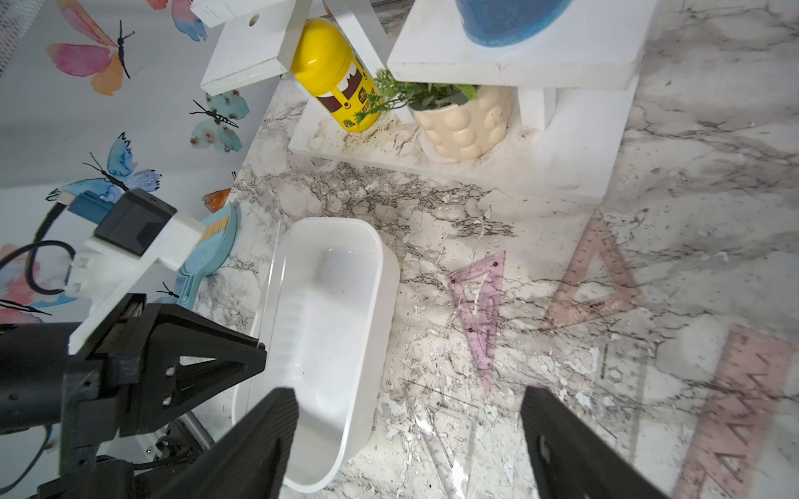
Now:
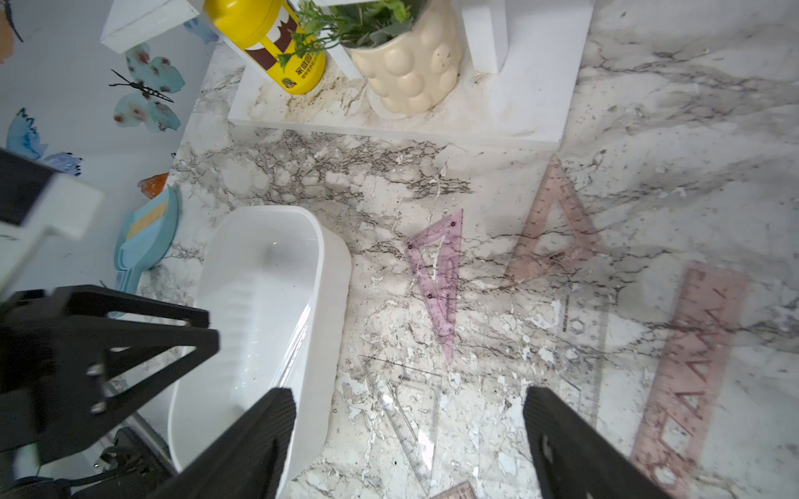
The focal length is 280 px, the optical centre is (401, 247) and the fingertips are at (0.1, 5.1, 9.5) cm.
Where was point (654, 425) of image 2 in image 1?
[692, 482]
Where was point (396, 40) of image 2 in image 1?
[457, 105]
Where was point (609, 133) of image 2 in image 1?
[652, 193]
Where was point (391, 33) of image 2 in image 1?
[454, 100]
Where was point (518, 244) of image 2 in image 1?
[558, 290]
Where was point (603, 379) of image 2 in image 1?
[640, 430]
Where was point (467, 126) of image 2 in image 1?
[513, 176]
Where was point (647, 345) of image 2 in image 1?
[686, 402]
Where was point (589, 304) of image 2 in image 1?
[628, 355]
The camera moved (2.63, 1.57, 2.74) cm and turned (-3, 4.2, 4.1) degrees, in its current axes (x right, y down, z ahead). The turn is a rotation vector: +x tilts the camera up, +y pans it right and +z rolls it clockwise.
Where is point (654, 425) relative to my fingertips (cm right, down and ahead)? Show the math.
Match in image 1: (692, 482)
Lens distortion: small
Without the rotation = (692, 482) rotated by (3, -4.2, -4.1) degrees = (656, 425)
Disparity in x = 656 - 654 = 2 px, too small to triangulate
Estimated depth ≈ 18.4 cm
Right of the camera ≈ 16.7 cm
Down from the camera ≈ 11.0 cm
Offset = (right, down, depth) - fingertips = (16.7, 11.0, 18.4) - (0.1, 5.1, 9.5) = (16.6, 5.9, 8.9) cm
Would the fingertips close on that exact spot? no
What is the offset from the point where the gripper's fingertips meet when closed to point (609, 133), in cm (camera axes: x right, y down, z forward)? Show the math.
Match in image 1: (652, 193)
Lens distortion: small, but non-square pixels can throw off triangulation
Estimated depth ≈ 23.0 cm
Right of the camera ≈ 17.1 cm
Down from the camera ≈ -8.8 cm
Offset = (right, down, depth) - fingertips = (17.1, -8.8, 23.0) - (0.1, 5.1, 9.5) = (17.0, -13.9, 13.5) cm
Would the fingertips close on that exact spot? no
